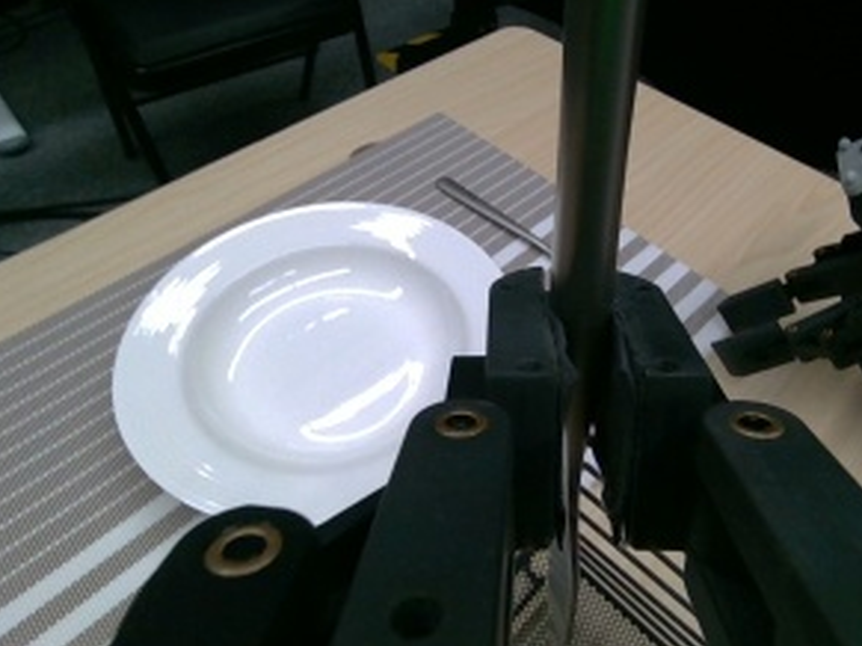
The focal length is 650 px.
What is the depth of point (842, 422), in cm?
36.9
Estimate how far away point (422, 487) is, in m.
0.06
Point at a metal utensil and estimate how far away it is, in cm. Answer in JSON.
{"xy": [445, 182], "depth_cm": 48.6}
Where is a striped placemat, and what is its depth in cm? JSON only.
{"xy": [37, 525], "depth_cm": 30.5}
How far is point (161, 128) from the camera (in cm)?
149.7
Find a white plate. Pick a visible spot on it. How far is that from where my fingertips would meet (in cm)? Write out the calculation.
Where the fingertips would meet: pixel (573, 336), depth ≈ 11.4 cm
White plate: pixel (297, 330), depth ≈ 37.8 cm
Ahead = object depth - fingertip depth = 37.8 - 11.4 = 26.4 cm
Right of the fingertips ≈ -14.0 cm
Down from the fingertips ≈ 1.4 cm
Distance = √(ahead² + right² + down²) = √(26.4² + (-14.0)² + 1.4²) = 29.9 cm
